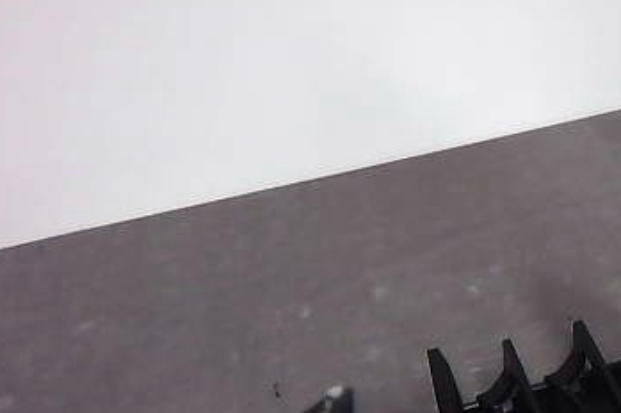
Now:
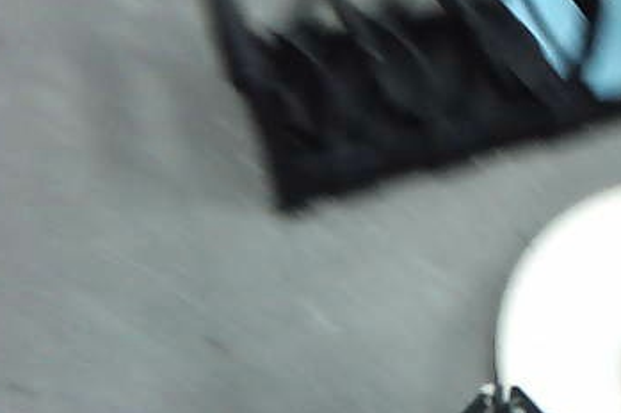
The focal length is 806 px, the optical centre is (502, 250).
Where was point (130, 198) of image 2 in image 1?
out of view
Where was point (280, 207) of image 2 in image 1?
out of view
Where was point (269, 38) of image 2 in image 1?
[479, 404]
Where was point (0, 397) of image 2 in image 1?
out of view
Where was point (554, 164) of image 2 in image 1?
out of view
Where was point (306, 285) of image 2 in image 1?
out of view
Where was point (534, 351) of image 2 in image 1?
out of view
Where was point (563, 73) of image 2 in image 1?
out of view
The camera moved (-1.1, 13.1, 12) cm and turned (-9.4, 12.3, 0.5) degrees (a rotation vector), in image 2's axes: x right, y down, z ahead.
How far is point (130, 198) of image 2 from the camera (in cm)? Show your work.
Same point in image 1: out of view, so can't triangulate
Estimated depth ≈ 38.7 cm
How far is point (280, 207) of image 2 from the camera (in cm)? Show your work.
Same point in image 1: out of view, so can't triangulate
Estimated depth ≈ 38.5 cm
